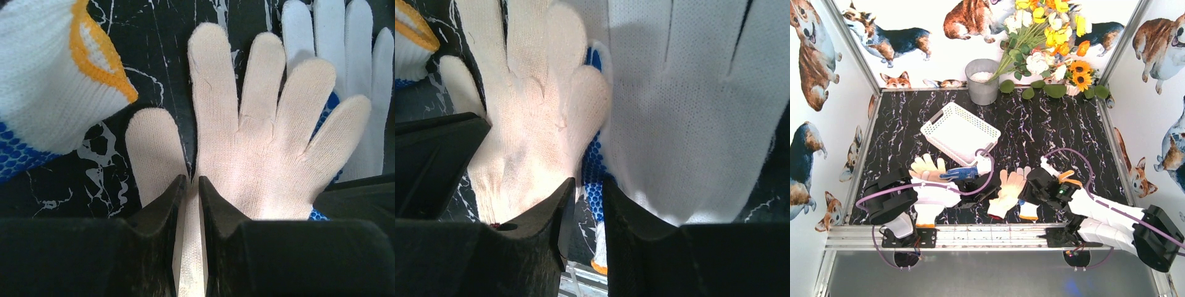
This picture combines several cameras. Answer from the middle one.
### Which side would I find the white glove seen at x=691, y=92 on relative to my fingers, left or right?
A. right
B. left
A.

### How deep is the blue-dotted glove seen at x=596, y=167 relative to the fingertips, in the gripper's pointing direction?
6 mm

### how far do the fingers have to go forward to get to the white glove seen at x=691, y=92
12 mm

